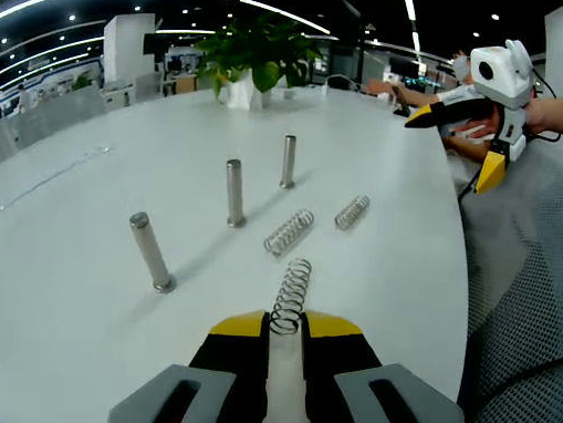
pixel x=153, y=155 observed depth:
13 inches.
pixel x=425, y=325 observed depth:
5 inches.
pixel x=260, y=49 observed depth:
19 inches.
